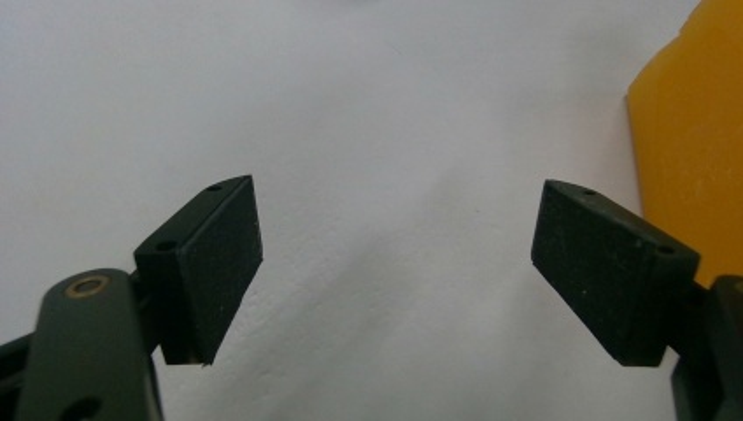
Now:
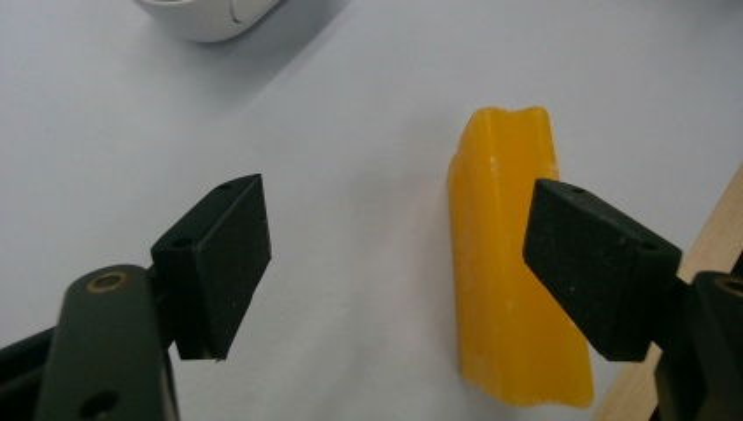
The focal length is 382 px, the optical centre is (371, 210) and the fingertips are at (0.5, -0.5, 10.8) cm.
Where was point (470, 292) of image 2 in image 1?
[698, 206]
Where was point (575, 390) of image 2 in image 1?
out of view
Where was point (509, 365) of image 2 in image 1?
out of view
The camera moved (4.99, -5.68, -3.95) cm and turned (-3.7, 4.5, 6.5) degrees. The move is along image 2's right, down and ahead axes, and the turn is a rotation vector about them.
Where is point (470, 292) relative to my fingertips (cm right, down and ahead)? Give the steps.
In image 1: (698, 206)
Lens distortion: small
Without the rotation = (698, 206) rotated by (3.7, -4.5, -6.5) degrees = (647, 149)
Disparity in x = 647 - 470 = 177 px
Pixels from centre = 647 - 371 = 276 px
Depth = (focal length · move right - pixels from centre · move ahead) / disparity = (382 · 4.99 - 276 · (-3.95)) / 177 = (1906.18 - (-1090.2)) / 177 = 2996.38 / 177 = 16.9 cm
Right of the camera = (x - centre x) · depth / focal length = (470 - 371) · 16.9 / 382 = 4.4 cm
Down from the camera = (y - centre y) · depth / focal length = (292 - 210) · 16.9 / 382 = 3.6 cm
From the fingertips = (right, down, depth) - fingertips = (4.4, 3.6, 16.9) - (0.5, -0.5, 10.8) = (3.9, 4.1, 6.1) cm
Is that point where the fingertips would close? no
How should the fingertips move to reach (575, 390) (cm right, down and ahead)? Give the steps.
In image 1: out of view, so can't triangulate
Depth by eye ≈ 12.2 cm
Right of the camera = (x - centre x) · depth / focal length = (575 - 371) · 12.2 / 382 = 6.5 cm
Down from the camera = (y - centre y) · depth / focal length = (390 - 210) · 12.2 / 382 = 5.7 cm
From the fingertips = (right, down, depth) - fingertips = (6.5, 5.7, 12.2) - (0.5, -0.5, 10.8) = (6.0, 6.2, 1.4) cm
Is that point where the fingertips would close? no
